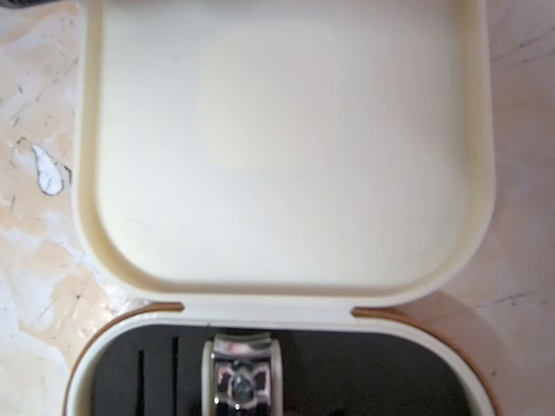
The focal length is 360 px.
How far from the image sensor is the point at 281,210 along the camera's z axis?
105mm

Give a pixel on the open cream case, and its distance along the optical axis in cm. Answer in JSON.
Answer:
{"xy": [284, 146], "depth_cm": 10.6}

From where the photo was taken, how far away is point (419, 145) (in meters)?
0.110

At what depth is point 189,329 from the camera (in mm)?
102

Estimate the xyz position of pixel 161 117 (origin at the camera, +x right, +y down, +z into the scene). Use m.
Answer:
(-0.035, -0.025, 0.108)

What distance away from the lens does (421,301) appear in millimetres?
108

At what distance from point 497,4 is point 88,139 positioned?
0.123 m

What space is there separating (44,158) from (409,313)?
12.3 cm

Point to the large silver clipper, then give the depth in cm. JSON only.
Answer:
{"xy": [241, 389], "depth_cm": 8.8}

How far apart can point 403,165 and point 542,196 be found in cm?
3.8

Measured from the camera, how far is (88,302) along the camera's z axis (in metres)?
0.109

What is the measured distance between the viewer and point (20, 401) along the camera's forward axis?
0.107 m

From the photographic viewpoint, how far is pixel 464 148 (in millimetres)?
111

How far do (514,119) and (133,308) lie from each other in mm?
121

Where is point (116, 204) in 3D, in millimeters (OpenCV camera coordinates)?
(-50, -1, 108)

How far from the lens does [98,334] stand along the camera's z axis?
10.6 cm
